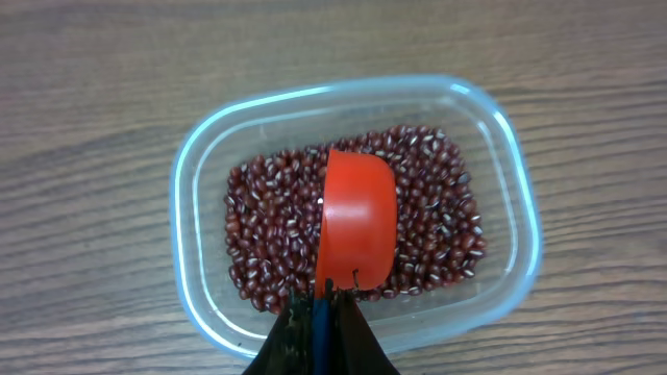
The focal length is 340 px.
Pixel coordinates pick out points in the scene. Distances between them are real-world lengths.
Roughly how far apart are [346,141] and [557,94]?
6.58 inches

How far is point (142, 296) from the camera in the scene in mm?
204

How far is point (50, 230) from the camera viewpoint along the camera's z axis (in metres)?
0.208

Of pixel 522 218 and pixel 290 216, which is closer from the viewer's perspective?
pixel 522 218

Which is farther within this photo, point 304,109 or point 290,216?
point 290,216

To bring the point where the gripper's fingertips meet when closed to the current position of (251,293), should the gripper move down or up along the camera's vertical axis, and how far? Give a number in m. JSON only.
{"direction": "down", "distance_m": 0.020}

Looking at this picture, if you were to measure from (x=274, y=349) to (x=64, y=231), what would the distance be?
214mm

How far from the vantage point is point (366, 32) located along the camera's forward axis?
24.5 centimetres

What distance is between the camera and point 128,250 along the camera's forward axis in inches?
8.20

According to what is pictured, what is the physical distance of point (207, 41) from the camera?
23.8 centimetres

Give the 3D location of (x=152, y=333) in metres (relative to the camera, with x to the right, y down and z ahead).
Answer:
(-0.106, 0.088, 0.200)

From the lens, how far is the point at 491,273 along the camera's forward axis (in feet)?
0.518

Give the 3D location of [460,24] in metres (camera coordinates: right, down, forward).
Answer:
(0.096, -0.120, 0.249)

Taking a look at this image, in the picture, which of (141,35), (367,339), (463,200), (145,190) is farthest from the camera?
(141,35)

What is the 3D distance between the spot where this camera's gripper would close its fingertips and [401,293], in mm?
92

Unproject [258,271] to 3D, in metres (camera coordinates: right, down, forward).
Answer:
(-0.038, 0.044, 0.176)

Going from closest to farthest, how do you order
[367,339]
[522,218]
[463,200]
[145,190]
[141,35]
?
[367,339], [522,218], [463,200], [145,190], [141,35]

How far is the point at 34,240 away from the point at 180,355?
4.56 inches

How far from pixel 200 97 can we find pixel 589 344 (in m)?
0.298

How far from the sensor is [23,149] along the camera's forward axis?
217 mm

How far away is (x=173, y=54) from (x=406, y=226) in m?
0.196

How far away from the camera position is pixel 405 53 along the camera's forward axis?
0.796 ft

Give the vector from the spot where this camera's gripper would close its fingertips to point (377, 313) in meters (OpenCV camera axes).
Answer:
(0.024, 0.030, 0.078)

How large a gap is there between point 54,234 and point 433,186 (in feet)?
0.756

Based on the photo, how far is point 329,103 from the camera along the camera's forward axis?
16.0 centimetres

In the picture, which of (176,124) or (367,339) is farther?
(176,124)

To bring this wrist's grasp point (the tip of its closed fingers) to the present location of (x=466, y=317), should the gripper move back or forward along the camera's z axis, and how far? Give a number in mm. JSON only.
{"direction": "forward", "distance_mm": 48}
